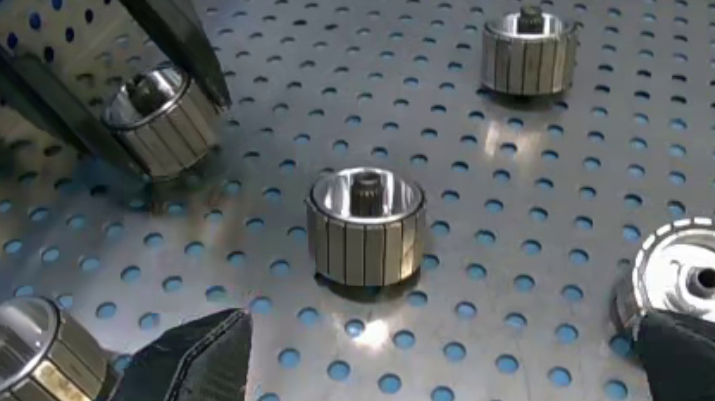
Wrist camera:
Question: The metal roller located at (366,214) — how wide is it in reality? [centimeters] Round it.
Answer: ~4 centimeters

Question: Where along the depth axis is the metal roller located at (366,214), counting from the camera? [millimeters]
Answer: ~208 millimeters

